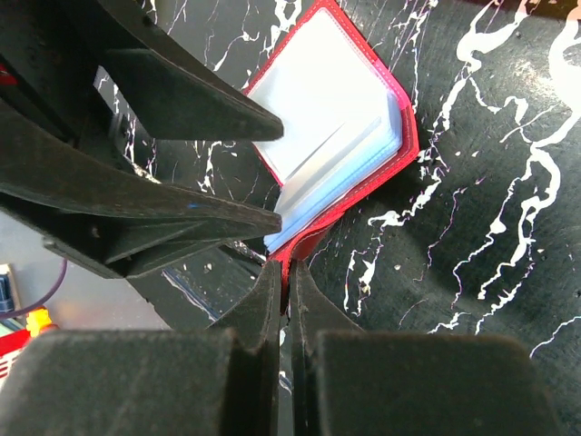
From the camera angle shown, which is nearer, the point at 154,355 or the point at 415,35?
the point at 154,355

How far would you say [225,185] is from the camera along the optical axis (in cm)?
29.4

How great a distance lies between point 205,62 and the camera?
0.287 m

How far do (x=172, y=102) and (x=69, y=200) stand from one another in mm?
86

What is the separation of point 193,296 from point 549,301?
10.99 inches

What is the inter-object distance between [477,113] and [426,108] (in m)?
0.026

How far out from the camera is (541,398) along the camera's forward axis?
30 millimetres

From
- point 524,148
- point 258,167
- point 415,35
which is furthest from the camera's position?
point 258,167

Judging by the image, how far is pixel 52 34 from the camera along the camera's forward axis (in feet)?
0.416

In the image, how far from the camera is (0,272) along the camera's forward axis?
650 mm

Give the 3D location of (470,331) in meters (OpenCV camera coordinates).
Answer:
(0.100, 0.062, 0.197)

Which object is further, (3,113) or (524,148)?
(524,148)

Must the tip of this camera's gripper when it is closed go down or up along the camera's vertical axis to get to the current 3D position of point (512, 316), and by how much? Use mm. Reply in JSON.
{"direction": "down", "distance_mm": 30}

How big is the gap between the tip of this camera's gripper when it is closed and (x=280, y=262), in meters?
0.012

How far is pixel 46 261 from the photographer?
0.552m

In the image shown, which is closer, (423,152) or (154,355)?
(154,355)

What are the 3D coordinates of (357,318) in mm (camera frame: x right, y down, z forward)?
(44, 65, 239)

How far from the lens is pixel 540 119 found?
165 mm

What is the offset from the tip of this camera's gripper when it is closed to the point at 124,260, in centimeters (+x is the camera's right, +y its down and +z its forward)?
(-7.6, -0.2, 1.5)

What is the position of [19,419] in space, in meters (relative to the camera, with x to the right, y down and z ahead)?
(-0.022, 0.016, 0.028)

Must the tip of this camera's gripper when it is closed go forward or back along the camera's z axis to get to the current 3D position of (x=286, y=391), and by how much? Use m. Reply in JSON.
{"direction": "back", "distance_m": 0.052}

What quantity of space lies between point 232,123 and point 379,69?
3.56 inches

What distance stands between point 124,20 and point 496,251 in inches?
7.96

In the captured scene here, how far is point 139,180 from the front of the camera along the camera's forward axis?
12.7 cm

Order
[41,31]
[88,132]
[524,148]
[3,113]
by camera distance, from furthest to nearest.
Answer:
[524,148] → [88,132] → [41,31] → [3,113]

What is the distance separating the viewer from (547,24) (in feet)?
0.521

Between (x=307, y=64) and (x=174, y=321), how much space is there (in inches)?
10.98
